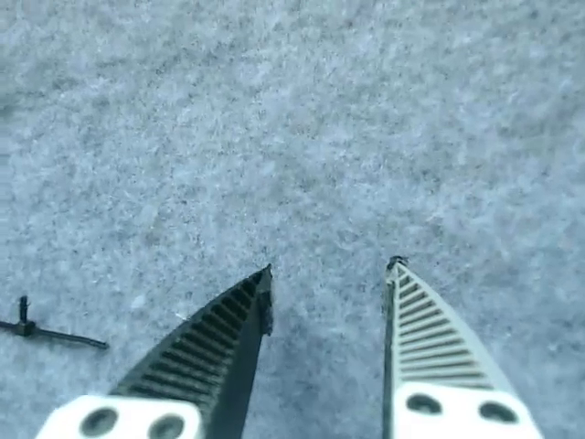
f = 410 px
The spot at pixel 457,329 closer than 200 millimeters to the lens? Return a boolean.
True

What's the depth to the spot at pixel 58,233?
Approximately 155 millimeters

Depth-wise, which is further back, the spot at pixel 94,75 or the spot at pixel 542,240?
The spot at pixel 94,75

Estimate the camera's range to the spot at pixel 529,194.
Approximately 120 millimeters

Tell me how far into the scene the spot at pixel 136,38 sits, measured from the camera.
Approximately 160 millimeters

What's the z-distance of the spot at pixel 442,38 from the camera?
Approximately 134 millimeters

